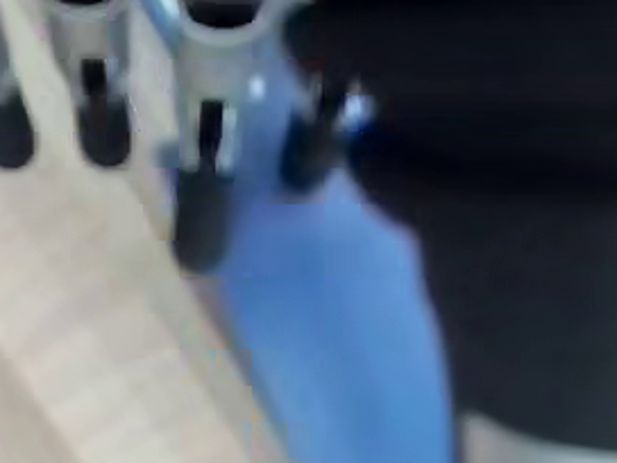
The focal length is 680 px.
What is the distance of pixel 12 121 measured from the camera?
0.133 meters

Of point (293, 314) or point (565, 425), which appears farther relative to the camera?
point (293, 314)

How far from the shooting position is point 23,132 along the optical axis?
5.49 inches

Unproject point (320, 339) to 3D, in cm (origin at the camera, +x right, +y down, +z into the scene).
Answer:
(0.3, 2.3, 14.5)

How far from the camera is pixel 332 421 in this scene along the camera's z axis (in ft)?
0.490

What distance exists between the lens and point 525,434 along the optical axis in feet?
0.184

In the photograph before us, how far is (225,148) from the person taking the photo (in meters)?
0.118

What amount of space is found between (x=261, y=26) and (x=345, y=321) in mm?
63

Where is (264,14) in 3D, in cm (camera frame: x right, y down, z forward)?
(-0.7, -3.1, 10.4)

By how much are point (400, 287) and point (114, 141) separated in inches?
2.66

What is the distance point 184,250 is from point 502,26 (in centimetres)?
8.8

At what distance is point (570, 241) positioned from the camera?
49 millimetres

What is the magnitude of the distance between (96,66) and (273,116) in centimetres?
3.5

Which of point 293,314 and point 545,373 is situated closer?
point 545,373

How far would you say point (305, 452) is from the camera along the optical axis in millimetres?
151

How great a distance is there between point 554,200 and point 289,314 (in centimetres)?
10.0

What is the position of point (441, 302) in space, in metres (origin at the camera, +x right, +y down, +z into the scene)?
(0.010, 0.006, 0.057)

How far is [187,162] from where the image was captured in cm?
12.1

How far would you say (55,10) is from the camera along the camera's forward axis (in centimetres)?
11.8
